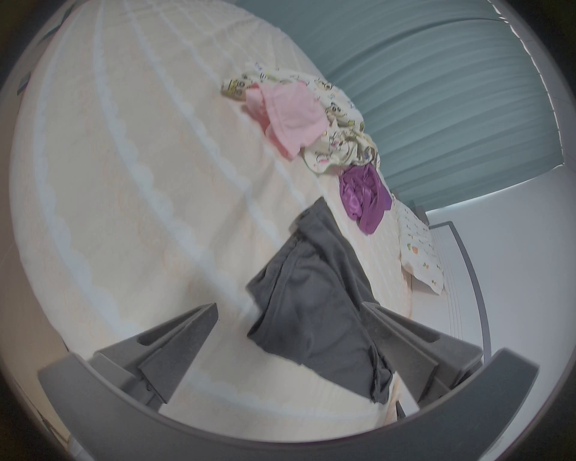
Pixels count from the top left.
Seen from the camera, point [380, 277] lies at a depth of 42.1 cm.
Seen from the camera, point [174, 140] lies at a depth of 11.7 cm.
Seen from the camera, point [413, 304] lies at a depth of 71.6 cm.
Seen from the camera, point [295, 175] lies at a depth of 23.6 cm.
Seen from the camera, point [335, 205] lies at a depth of 30.7 cm.
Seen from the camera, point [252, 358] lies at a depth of 11.6 cm.
